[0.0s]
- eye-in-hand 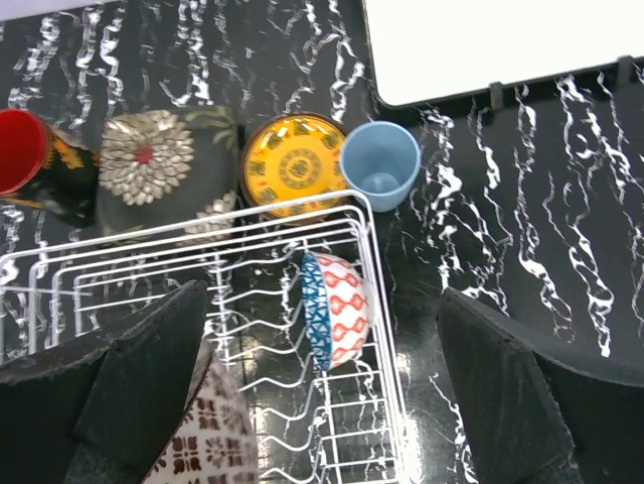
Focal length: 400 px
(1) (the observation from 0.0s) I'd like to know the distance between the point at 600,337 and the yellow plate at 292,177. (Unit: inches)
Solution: 15.7 inches
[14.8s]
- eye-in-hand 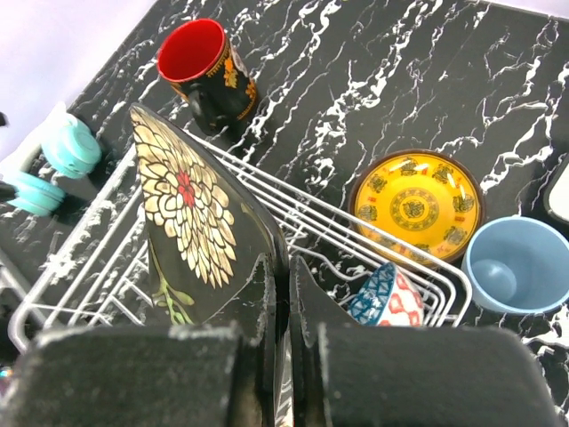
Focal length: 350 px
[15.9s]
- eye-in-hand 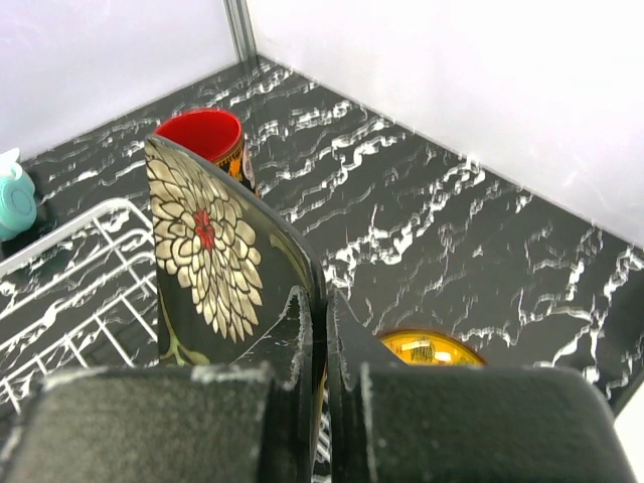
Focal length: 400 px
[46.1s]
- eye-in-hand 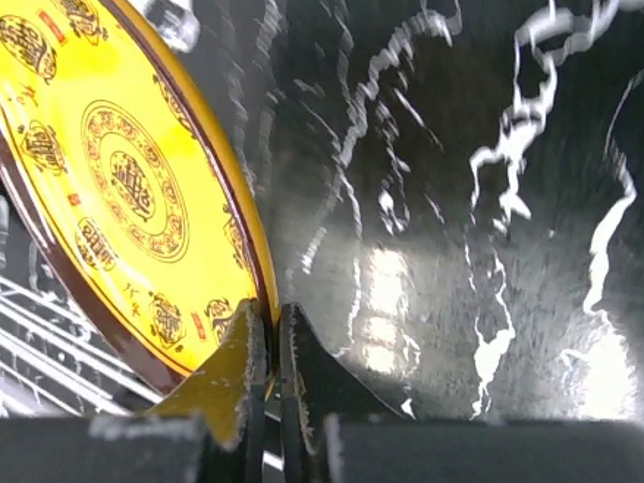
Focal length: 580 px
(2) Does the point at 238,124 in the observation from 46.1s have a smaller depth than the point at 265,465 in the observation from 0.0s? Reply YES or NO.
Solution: YES
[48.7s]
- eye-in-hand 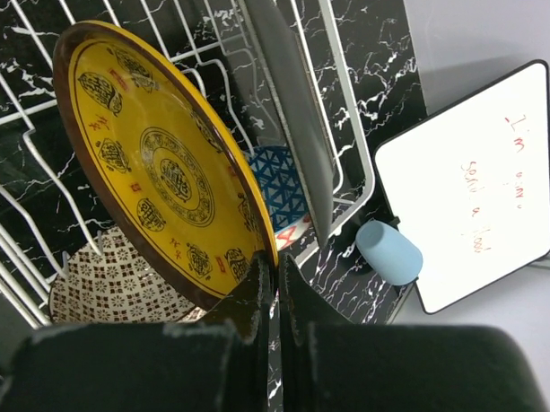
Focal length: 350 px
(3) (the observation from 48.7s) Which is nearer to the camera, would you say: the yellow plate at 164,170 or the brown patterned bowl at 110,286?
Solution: the yellow plate
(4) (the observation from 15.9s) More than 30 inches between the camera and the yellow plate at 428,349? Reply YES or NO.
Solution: NO
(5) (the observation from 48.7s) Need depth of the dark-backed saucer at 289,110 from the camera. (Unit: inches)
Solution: 8.3 inches
